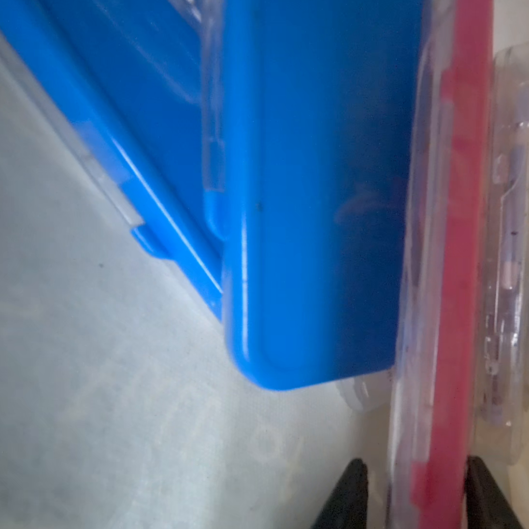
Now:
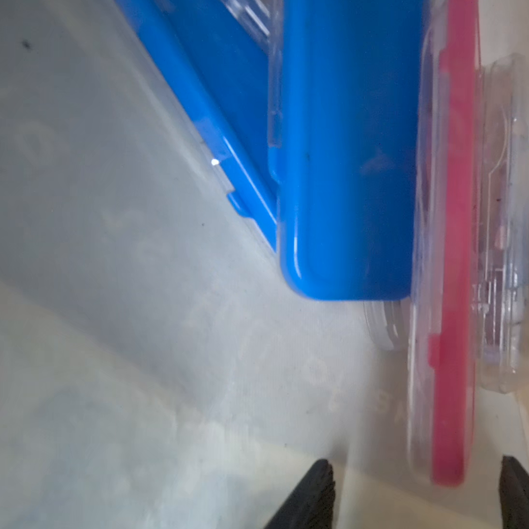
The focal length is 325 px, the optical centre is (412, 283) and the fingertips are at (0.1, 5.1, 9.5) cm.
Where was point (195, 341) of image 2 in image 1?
[85, 437]
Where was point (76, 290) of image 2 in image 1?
out of view
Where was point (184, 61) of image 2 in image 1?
[54, 39]
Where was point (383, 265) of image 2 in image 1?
[359, 336]
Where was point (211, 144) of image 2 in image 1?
[103, 159]
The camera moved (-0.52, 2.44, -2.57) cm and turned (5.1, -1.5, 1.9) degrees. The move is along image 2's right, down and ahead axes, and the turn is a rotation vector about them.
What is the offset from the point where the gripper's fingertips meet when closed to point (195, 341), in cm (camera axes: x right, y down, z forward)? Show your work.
Match in image 1: (85, 437)
Lens distortion: small
With the camera's turn undone = (85, 437) rotated by (-5.1, 1.5, -1.9) degrees = (92, 481)
Parallax in y = 481 - 341 = 140 px
Pixels from centre = 481 - 283 = 198 px
Depth = (focal length · move down - pixels from centre · move ahead) / parallax = (325 · 2.44 - 198 · (-2.57)) / 140 = (793 - (-508.86)) / 140 = 1301.86 / 140 = 9.3 cm
Right of the camera ≈ -6.2 cm
Down from the camera ≈ 1.5 cm
Offset = (right, down, depth) - fingertips = (-6.2, 1.5, 9.3) - (0.1, 5.1, 9.5) = (-6.3, -3.6, -0.2) cm
Between the fingers? no
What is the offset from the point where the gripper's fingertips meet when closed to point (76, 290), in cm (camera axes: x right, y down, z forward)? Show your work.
Match in image 1: out of view, so can't triangulate
Estimated depth ≈ 7.8 cm
Right of the camera = (x - centre x) · depth / focal length = (76 - 412) · 7.8 / 325 = -8.1 cm
Down from the camera = (y - centre y) · depth / focal length = (290 - 283) · 7.8 / 325 = 0.2 cm
Offset = (right, down, depth) - fingertips = (-8.1, 0.2, 7.8) - (0.1, 5.1, 9.5) = (-8.2, -4.9, -1.7) cm
Between the fingers? no
